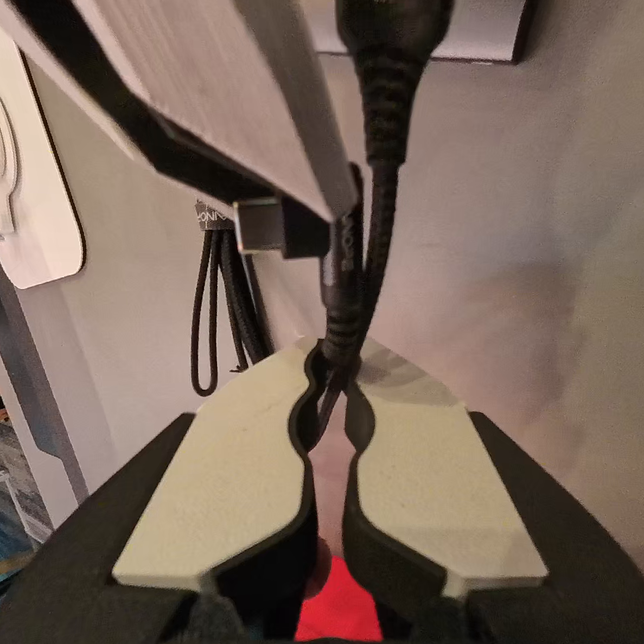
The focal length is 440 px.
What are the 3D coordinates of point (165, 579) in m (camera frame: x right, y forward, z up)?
(-0.023, 0.059, -0.037)

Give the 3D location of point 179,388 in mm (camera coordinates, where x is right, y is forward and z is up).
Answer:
(-101, 310, -49)

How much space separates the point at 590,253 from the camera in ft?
0.465

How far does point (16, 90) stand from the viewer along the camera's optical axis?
0.327 m

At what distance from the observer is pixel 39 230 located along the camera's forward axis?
0.365m

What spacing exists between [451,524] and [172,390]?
0.281 m

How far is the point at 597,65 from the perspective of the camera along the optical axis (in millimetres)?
132

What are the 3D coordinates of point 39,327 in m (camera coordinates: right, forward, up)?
(-0.274, 0.434, -0.009)

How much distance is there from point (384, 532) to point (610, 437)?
124 millimetres

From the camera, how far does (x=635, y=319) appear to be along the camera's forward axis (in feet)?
0.450

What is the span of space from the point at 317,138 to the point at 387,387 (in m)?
0.059

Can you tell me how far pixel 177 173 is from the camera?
0.249 ft

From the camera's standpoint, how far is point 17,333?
1.560 ft

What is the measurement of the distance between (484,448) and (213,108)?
71 millimetres

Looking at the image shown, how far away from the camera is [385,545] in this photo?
2.49 inches

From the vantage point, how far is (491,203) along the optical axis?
15.7 cm
